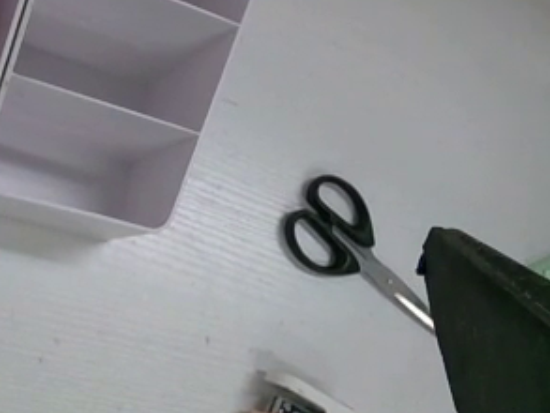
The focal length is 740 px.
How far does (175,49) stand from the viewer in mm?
372

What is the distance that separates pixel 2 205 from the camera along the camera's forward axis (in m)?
0.35

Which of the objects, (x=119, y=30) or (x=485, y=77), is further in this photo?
(x=485, y=77)

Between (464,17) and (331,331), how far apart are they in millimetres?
275

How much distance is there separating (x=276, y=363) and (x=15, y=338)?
0.522 feet

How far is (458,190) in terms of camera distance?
1.816ft

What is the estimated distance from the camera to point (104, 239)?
0.41m

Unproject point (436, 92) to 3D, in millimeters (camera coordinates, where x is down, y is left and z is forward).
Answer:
(-85, -121, 555)

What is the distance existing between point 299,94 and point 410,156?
99 millimetres

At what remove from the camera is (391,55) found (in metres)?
0.54

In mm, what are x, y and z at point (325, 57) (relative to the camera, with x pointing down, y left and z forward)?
(-103, -35, 506)

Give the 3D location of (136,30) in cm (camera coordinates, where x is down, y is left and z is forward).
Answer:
(-8.7, 6.9, 35.6)

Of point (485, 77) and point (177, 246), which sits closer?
point (177, 246)

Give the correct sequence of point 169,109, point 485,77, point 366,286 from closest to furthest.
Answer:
point 169,109, point 366,286, point 485,77

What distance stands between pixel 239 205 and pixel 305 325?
8.7cm

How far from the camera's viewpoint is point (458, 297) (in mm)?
133

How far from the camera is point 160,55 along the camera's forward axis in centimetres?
38.1

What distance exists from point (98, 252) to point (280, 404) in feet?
0.45

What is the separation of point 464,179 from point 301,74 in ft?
0.51

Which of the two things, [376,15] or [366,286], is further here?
[376,15]

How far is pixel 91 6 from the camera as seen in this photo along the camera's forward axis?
0.34 m

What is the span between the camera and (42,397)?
0.39 meters

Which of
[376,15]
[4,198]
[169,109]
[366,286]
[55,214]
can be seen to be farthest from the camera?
[376,15]
